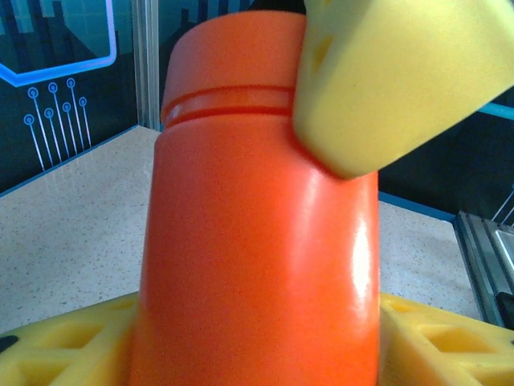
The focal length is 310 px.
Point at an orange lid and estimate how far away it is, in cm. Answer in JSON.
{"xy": [245, 48], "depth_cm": 5.5}
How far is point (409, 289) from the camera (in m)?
0.441
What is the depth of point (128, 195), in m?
0.517
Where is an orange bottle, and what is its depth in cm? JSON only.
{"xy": [259, 279], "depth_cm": 5.0}
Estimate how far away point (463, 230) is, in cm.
58.4
